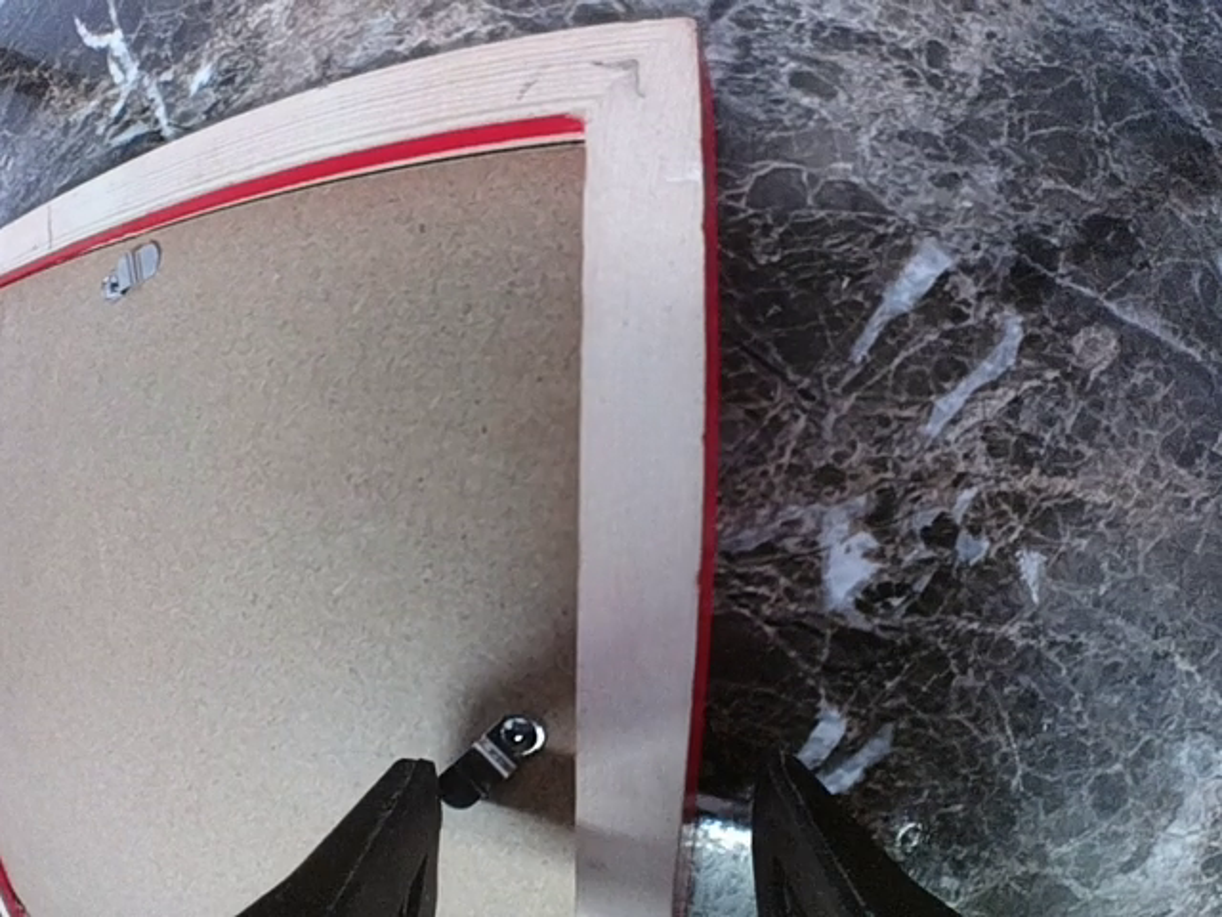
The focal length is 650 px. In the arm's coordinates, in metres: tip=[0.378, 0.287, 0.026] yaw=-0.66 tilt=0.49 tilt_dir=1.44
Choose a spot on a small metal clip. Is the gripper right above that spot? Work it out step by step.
Small metal clip: at (138, 266)
Going straight down, the gripper lands at: (596, 791)
Offset right in the picture ≈ -0.115 m
Offset up in the picture ≈ 0.098 m
Picture right, in the arm's axes = (cos(yaw), sin(yaw)) = (cos(-0.66), sin(-0.66)) = (0.790, -0.613)
Picture up, in the arm's axes = (-sin(yaw), cos(yaw)) = (0.613, 0.790)
Move = offset right · picture right + offset up · picture up = -0.115 · (0.790, -0.613) + 0.098 · (0.613, 0.790) = (-0.031, 0.148) m
Target = tip + move = (0.378, 0.287) + (-0.031, 0.148) = (0.347, 0.435) m
Length of the move = √((-0.031)² + 0.148²) = 0.151 m
Lined up (within 0.02 m)? 0.151 ≥ 0.02, so no
